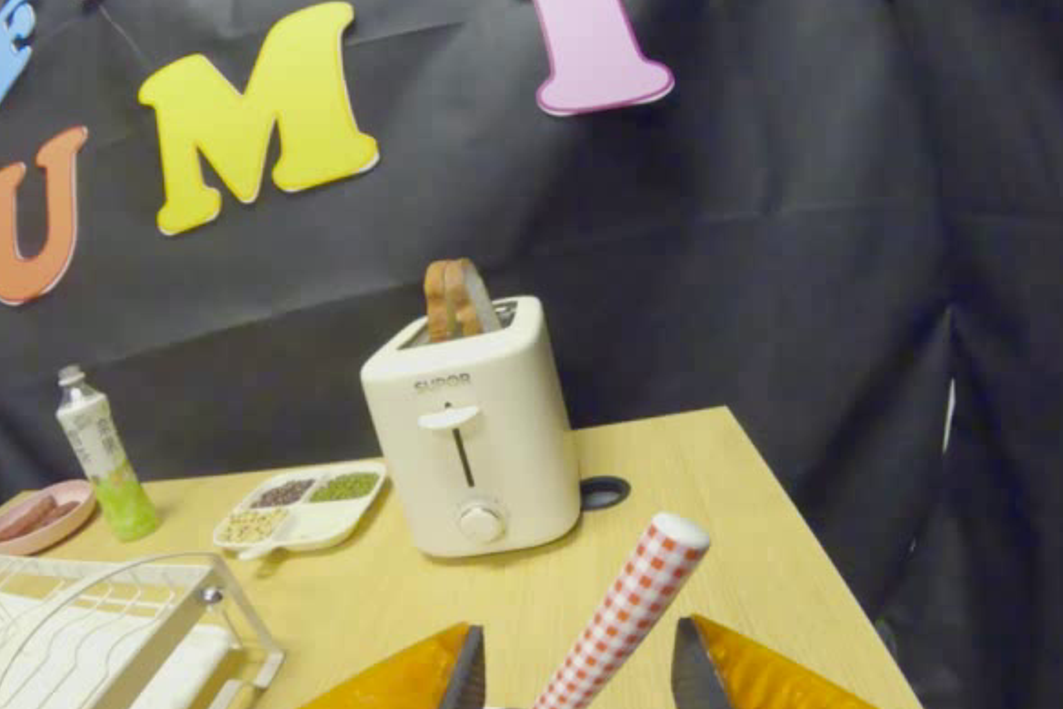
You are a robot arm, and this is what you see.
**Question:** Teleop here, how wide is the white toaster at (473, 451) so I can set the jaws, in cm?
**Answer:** About 13.3 cm across.

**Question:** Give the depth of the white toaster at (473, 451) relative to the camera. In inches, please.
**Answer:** Around 15.1 in.

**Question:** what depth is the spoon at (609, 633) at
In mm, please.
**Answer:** It's about 117 mm away.

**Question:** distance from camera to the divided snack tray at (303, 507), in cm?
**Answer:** Maybe 51.6 cm.

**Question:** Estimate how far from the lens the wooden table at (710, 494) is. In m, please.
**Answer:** Looks like 0.474 m.

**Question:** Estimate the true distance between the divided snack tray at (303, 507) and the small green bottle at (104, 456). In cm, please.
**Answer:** It's about 25.0 cm.

